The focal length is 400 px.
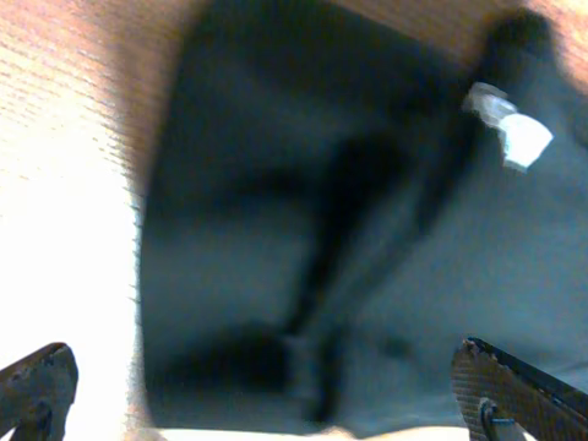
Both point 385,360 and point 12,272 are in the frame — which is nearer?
point 12,272

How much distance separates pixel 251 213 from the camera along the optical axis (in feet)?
0.533

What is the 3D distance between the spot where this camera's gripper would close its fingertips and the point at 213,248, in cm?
7.7

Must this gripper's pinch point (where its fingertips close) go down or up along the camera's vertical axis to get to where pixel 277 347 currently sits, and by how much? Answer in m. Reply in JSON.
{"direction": "down", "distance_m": 0.025}

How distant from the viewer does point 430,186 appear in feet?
0.569

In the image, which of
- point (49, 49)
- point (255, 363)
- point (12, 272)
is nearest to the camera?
point (49, 49)

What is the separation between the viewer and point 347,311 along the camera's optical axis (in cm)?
18.5

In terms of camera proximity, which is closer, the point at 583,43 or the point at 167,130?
the point at 167,130

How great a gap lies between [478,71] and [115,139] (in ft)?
0.471

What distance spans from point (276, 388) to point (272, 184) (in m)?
0.102

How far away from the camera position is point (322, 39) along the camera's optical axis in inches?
5.80

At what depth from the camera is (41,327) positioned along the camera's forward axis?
160 mm

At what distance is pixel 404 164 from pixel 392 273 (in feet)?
0.163

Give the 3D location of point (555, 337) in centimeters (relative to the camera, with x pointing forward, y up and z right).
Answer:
(21.7, -6.1, 13.7)

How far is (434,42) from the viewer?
0.511ft

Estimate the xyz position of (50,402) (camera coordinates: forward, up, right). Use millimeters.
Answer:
(80, -39, -52)

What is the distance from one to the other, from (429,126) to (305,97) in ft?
0.173

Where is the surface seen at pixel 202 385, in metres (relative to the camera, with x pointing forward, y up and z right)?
(0.184, -0.078, -0.043)

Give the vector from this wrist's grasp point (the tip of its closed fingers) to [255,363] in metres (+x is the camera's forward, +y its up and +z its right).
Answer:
(0.091, -0.033, -0.010)

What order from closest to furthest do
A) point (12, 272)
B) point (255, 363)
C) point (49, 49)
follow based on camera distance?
1. point (49, 49)
2. point (12, 272)
3. point (255, 363)

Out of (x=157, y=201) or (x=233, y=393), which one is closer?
(x=157, y=201)

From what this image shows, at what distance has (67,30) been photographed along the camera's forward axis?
129 mm

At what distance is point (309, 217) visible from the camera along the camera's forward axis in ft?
0.550

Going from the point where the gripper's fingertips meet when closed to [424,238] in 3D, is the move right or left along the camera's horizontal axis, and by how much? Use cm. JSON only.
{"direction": "right", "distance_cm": 6.5}

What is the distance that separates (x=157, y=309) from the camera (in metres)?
0.168

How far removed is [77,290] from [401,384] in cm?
16.1

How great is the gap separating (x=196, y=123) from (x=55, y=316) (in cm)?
10.1
